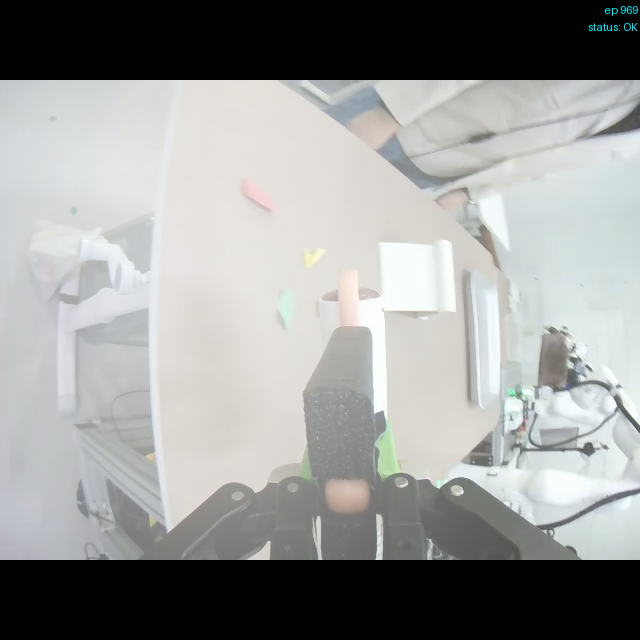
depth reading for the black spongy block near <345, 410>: 90 mm
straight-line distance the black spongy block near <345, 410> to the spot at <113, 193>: 1216 mm
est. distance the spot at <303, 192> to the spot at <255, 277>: 131 mm
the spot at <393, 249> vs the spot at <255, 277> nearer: the spot at <255, 277>
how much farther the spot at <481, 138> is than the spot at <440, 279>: 145 mm
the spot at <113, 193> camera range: 994 mm
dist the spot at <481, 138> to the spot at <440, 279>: 402 mm
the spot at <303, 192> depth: 399 mm
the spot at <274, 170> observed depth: 365 mm
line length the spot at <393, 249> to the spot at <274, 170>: 230 mm
